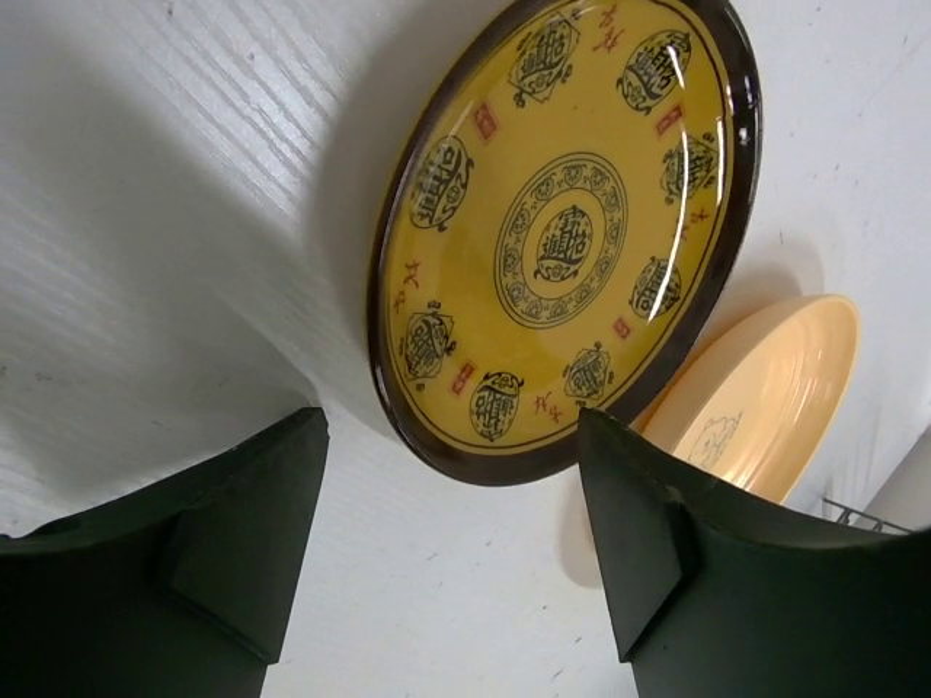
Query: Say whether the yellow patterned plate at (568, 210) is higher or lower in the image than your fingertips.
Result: In the image, the yellow patterned plate at (568, 210) appears higher than the fingertips.
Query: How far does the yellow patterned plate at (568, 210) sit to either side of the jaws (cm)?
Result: Roughly 3.5 cm to the right.
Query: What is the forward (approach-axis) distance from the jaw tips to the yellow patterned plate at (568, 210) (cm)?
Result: About 5.5 cm, forward only.
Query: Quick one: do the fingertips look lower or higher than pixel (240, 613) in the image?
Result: The fingertips are higher in the image.
